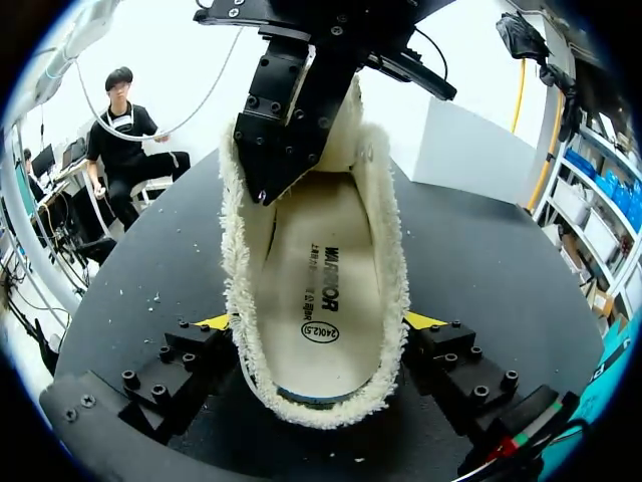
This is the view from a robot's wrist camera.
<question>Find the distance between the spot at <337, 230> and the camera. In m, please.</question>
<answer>0.151m</answer>
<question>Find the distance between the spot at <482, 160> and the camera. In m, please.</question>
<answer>0.266m</answer>
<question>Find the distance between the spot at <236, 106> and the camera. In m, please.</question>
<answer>1.234m</answer>
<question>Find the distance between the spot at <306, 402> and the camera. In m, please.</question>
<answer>0.063m</answer>
